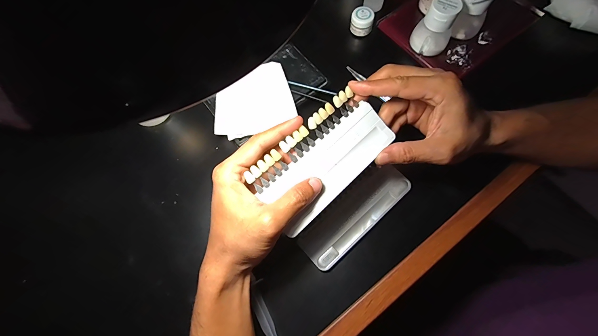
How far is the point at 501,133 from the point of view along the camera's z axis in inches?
10.41

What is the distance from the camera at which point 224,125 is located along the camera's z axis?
342 millimetres

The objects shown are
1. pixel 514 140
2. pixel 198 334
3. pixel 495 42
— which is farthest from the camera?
pixel 495 42

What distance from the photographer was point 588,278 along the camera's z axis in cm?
25.8

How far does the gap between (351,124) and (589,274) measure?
11.07 inches

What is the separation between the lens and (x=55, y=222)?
0.307m

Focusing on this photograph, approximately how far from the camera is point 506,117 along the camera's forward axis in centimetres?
27.1

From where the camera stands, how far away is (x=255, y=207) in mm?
224

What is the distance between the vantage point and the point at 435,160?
249 mm

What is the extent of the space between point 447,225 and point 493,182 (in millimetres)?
82

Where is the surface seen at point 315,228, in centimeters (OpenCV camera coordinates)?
(2.0, 7.2, 31.2)

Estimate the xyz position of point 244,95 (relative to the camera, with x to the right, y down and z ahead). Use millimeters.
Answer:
(-73, -97, 351)

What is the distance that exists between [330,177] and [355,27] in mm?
266

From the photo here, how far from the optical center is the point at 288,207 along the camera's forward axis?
22.0 cm

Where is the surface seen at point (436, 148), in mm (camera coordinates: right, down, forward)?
(130, -19, 248)

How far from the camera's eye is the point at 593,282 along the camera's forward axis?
250 mm

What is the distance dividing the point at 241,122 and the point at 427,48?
278 millimetres

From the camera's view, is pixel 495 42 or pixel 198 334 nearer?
pixel 198 334

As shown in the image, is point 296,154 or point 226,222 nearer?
point 226,222

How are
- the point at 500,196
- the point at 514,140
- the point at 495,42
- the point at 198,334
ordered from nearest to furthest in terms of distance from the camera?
the point at 198,334
the point at 514,140
the point at 500,196
the point at 495,42

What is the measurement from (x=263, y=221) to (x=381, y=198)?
6.54 inches

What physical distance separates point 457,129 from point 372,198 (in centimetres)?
11.8

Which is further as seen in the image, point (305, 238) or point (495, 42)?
point (495, 42)
